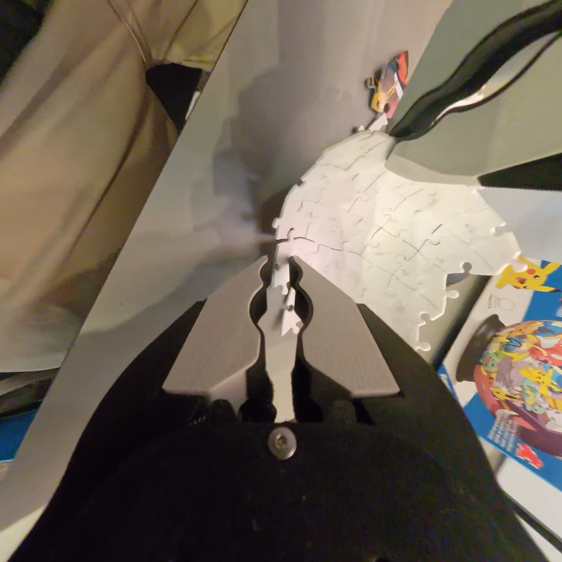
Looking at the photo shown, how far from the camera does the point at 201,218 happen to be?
132 millimetres

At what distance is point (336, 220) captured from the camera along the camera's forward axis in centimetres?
15.0

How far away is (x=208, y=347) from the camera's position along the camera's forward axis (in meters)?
0.076

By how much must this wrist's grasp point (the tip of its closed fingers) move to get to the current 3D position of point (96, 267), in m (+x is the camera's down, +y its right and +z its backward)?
(0.006, -0.124, -0.004)

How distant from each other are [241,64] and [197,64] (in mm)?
128

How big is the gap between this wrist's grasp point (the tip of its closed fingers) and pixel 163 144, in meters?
0.128

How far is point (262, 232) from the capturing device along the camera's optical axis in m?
0.149

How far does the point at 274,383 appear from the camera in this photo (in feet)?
0.613

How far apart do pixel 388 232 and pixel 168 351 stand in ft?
0.473

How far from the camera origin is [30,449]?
12.4cm

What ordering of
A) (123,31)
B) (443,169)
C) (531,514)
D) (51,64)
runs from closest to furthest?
(443,169), (51,64), (123,31), (531,514)

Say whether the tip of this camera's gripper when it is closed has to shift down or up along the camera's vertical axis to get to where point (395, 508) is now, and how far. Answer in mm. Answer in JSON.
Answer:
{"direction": "down", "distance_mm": 55}

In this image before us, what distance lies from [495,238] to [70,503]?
193 mm

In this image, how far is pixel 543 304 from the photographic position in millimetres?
235

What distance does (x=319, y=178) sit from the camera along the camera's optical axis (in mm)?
122

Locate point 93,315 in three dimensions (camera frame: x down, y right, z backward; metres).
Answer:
(0.017, -0.096, -0.121)

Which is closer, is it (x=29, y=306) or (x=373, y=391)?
(x=373, y=391)

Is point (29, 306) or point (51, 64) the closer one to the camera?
point (51, 64)

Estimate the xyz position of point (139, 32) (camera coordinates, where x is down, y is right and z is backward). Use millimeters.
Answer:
(-147, -83, -139)

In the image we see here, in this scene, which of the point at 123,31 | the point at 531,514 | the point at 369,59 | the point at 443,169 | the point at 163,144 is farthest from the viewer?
the point at 531,514

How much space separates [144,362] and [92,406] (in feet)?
0.329

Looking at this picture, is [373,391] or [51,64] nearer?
[373,391]

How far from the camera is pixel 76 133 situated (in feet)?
0.419

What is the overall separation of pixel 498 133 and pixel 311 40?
11.9cm

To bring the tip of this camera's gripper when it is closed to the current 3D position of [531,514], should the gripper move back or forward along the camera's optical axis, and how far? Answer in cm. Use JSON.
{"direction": "forward", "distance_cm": 72.0}

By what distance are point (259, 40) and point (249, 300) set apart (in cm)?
13.4

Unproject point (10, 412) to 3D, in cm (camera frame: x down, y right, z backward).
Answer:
(26.7, -54.7, -47.7)
